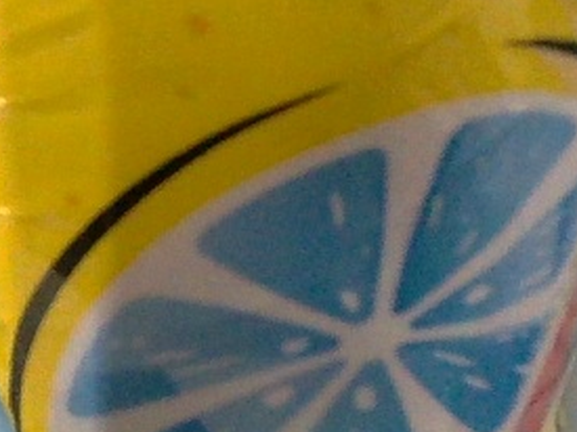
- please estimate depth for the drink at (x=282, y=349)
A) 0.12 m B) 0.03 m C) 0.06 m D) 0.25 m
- C
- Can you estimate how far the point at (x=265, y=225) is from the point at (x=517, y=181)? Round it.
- 0.02 m
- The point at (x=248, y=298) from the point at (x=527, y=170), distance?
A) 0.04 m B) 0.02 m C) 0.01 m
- B
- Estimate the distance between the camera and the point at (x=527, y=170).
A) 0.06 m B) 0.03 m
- A
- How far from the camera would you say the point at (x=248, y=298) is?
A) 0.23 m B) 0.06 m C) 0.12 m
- B
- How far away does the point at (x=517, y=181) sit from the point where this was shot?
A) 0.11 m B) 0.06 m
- B
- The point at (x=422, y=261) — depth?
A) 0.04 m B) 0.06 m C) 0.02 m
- B
